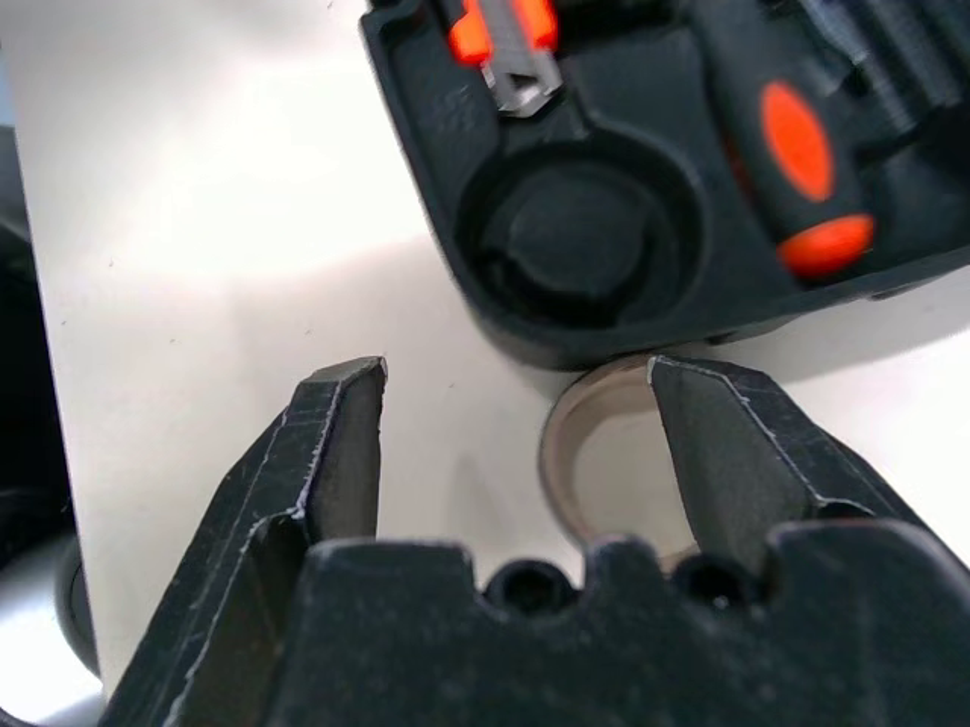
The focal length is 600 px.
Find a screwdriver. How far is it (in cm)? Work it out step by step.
Position in the image: (799, 170)
Edge pixels: (732, 151), (825, 109)
Size in the image = sqrt((825 - 732)**2 + (151 - 109)**2) = 102 px
Physical size ~ 2.3 cm
Distance from the camera = focal length * physical size / size in the image = 600 * 2.3 / 102 = 13.5 cm
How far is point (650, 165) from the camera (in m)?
0.145
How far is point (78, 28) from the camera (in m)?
0.181
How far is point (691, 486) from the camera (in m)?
0.100
